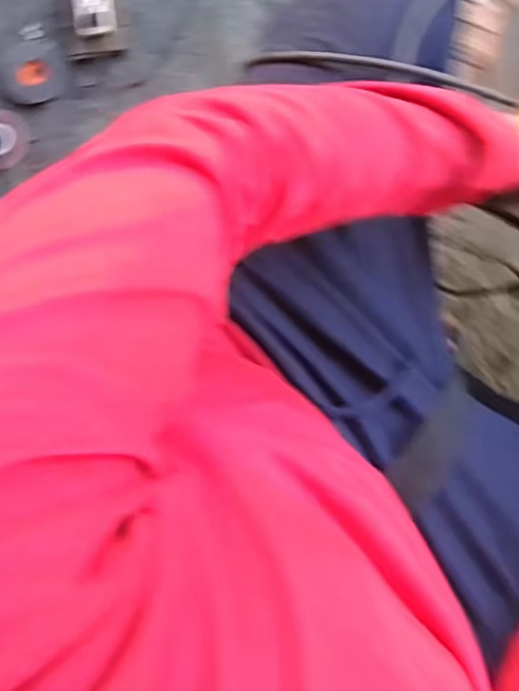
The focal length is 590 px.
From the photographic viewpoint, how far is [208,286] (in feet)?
0.82

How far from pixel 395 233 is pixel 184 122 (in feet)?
0.83

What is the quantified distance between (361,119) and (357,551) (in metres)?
0.21

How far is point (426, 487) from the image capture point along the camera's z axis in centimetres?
46.5

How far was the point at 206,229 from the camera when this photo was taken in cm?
25.2

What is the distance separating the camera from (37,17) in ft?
2.79

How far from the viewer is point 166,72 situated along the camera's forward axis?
2.845 feet

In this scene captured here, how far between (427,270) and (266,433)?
25.2 cm

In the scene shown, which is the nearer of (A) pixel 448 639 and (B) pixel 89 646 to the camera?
(B) pixel 89 646

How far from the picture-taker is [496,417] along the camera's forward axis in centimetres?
52.5

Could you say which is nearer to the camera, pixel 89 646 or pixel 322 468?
pixel 89 646

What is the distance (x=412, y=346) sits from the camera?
18.80 inches

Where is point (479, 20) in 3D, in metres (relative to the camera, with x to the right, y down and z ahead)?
(0.198, -0.295, 0.510)

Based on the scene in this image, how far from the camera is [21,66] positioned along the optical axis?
2.709 feet

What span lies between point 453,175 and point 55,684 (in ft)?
1.06

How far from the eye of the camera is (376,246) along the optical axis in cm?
46.6

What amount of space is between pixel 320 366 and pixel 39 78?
2.295 feet

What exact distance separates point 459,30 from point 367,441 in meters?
0.37

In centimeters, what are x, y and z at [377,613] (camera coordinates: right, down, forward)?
(4.5, 10.5, 29.6)

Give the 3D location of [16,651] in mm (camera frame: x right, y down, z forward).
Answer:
(-44, 52, 117)
